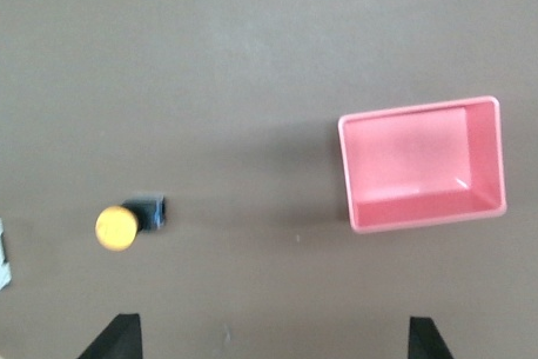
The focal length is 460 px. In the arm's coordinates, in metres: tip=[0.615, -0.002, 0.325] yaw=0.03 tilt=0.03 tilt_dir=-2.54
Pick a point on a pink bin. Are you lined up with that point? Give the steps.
Pink bin: at (422, 166)
Going straight down, the gripper lands at: (305, 177)
Offset right in the picture ≈ 0.125 m
Offset up in the picture ≈ 0.011 m
Picture right, in the arm's axes = (cos(yaw), sin(yaw)) = (cos(0.03), sin(0.03)) = (1.000, 0.030)
Picture up, in the arm's axes = (-sin(yaw), cos(yaw)) = (-0.030, 1.000)
Move = offset right × picture right + offset up × picture up = 0.125 × (1.000, 0.030) + 0.011 × (-0.030, 1.000) = (0.125, 0.015) m
New position = tip + move = (0.615, -0.002) + (0.125, 0.015) = (0.740, 0.013) m
Distance to move = √(0.125² + 0.015²) = 0.126 m
Lined up (within 0.02 m)? 0.126 ≥ 0.02, so no
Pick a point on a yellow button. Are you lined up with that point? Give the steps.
Yellow button: at (116, 225)
Going straight down, the gripper lands at: (305, 177)
Offset right in the picture ≈ -0.171 m
Offset up in the picture ≈ -0.029 m
Picture right, in the arm's axes = (cos(yaw), sin(yaw)) = (cos(0.03), sin(0.03)) = (1.000, 0.030)
Picture up, in the arm's axes = (-sin(yaw), cos(yaw)) = (-0.030, 1.000)
Move = offset right × picture right + offset up × picture up = -0.171 × (1.000, 0.030) + (-0.029) × (-0.030, 1.000) = (-0.170, -0.034) m
New position = tip + move = (0.615, -0.002) + (-0.170, -0.034) = (0.445, -0.036) m
Distance to move = √((-0.170)² + (-0.034)²) = 0.173 m
Lined up (within 0.02 m)? 0.173 ≥ 0.02, so no
